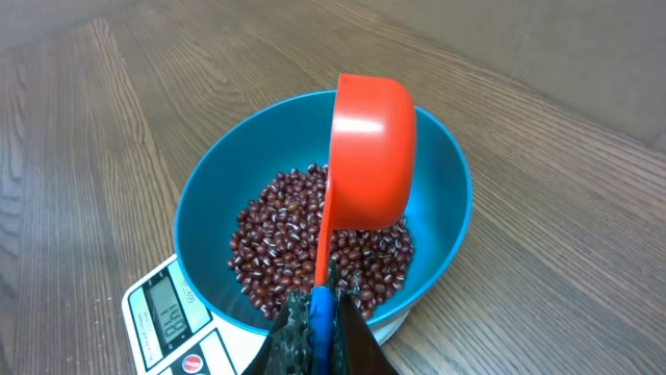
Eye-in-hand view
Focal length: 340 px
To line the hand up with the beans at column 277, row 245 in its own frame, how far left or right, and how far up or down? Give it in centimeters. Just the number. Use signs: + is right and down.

(-3.5, 5.4)

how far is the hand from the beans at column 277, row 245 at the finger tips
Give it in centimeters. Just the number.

12.7

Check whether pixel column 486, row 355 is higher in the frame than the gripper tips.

no

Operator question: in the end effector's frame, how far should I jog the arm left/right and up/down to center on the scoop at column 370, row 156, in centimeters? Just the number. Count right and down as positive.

(1.5, -2.9)

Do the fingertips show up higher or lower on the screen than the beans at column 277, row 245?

lower

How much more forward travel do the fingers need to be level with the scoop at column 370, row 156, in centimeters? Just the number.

4.6

